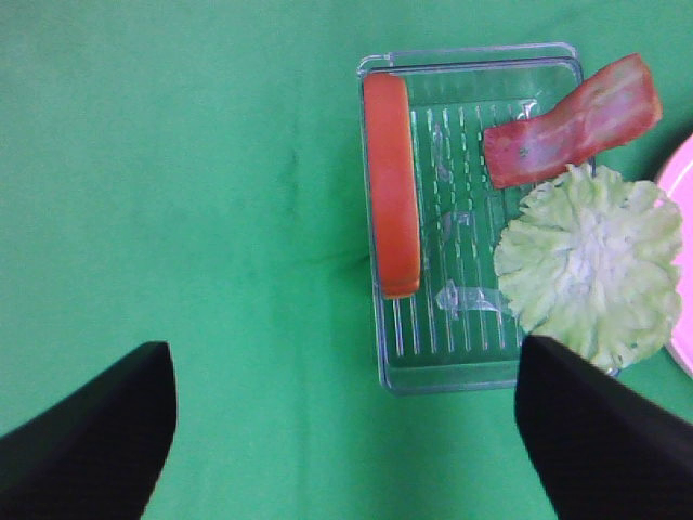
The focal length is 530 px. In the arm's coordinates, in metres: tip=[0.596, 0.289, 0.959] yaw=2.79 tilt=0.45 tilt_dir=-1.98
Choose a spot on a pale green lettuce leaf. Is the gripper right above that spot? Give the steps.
Pale green lettuce leaf: at (590, 261)
Going straight down, the gripper lands at: (325, 314)
Gap right in the picture ≈ 0.152 m
Gap up in the picture ≈ 0.036 m
Picture right, in the arm's axes = (cos(yaw), sin(yaw)) = (cos(2.79), sin(2.79)) = (-0.939, 0.344)
Picture up, in the arm's axes = (-sin(yaw), cos(yaw)) = (-0.344, -0.939)
Move = gap right × picture right + gap up × picture up = 0.152 × (-0.939, 0.344) + 0.036 × (-0.344, -0.939) = (-0.155, 0.018) m
New position = tip + move = (0.596, 0.289) + (-0.155, 0.018) = (0.441, 0.307) m
Distance to move = √((-0.155)² + 0.018²) = 0.156 m
Lined up (within 0.02 m)? 0.156 ≥ 0.02, so no
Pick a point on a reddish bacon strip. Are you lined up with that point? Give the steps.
Reddish bacon strip: at (573, 121)
Going straight down, the gripper lands at: (325, 314)
Gap right in the picture ≈ 0.145 m
Gap up in the picture ≈ 0.119 m
Picture right, in the arm's axes = (cos(yaw), sin(yaw)) = (cos(2.79), sin(2.79)) = (-0.939, 0.344)
Picture up, in the arm's axes = (-sin(yaw), cos(yaw)) = (-0.344, -0.939)
Move = gap right × picture right + gap up × picture up = 0.145 × (-0.939, 0.344) + 0.119 × (-0.344, -0.939) = (-0.177, -0.062) m
New position = tip + move = (0.596, 0.289) + (-0.177, -0.062) = (0.419, 0.227) m
Distance to move = √((-0.177)² + (-0.062)²) = 0.188 m
Lined up (within 0.02 m)? 0.188 ≥ 0.02, so no
